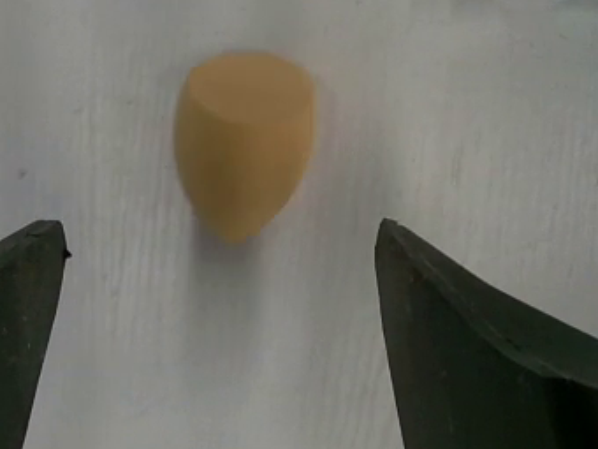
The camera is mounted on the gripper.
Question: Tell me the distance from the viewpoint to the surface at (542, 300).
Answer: Around 22.4 cm.

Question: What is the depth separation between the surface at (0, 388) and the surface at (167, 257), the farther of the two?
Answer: Around 11.2 cm.

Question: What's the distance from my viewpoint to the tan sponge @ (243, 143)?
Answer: Around 18.0 cm.

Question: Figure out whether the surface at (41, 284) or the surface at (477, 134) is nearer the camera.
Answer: The surface at (41, 284).

